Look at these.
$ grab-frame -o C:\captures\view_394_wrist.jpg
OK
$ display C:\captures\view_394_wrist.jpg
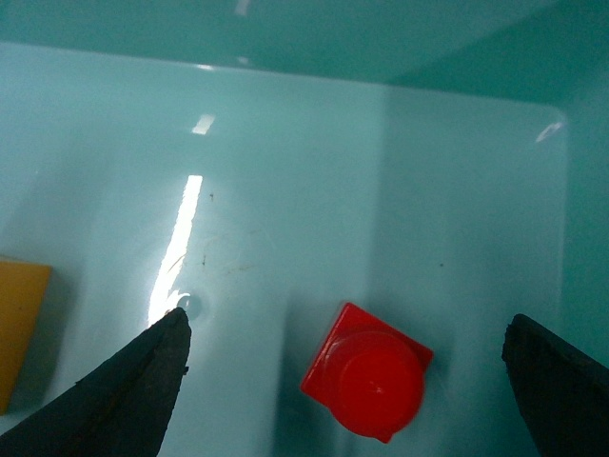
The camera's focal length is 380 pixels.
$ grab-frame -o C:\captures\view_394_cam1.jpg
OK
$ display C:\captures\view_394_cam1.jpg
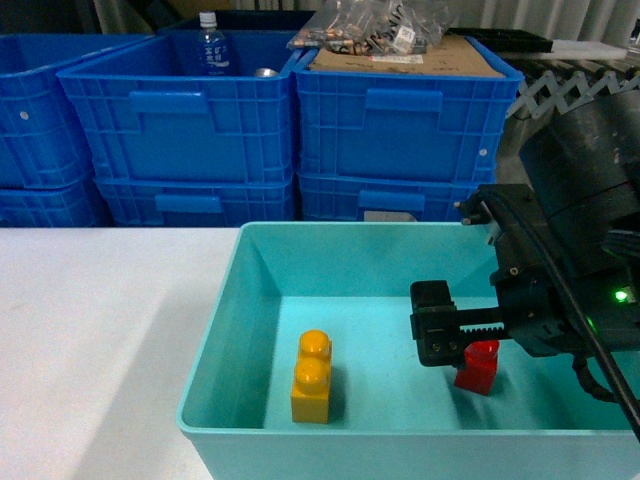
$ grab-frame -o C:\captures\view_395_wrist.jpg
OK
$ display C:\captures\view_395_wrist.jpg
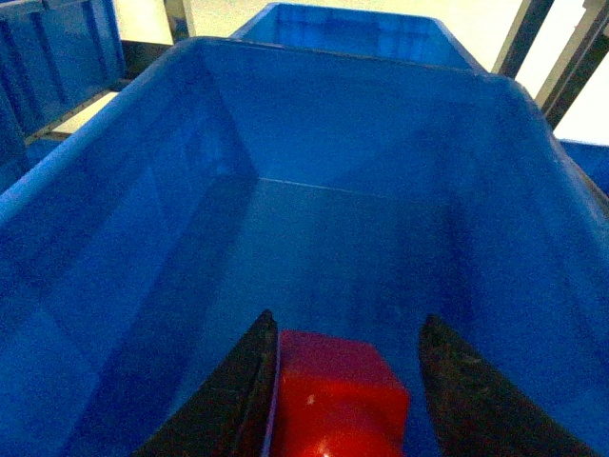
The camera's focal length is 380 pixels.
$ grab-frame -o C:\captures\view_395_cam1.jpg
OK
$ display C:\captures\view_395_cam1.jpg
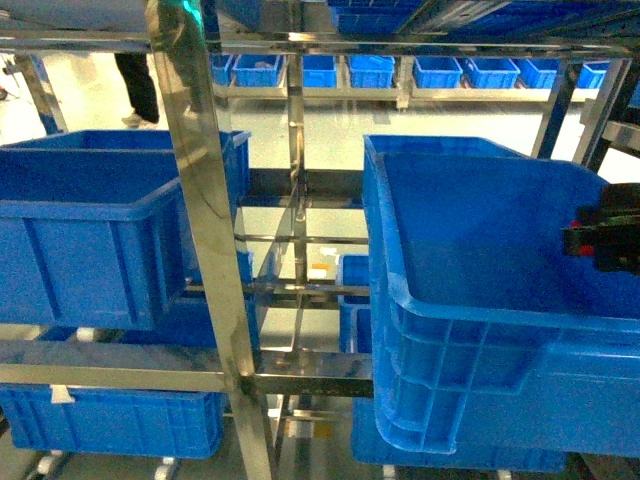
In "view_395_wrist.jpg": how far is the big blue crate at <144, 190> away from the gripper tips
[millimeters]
246 millimetres.
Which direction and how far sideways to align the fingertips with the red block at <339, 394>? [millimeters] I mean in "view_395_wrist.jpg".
Left 2 millimetres.
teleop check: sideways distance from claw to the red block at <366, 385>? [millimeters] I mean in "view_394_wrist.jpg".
Right 6 millimetres.
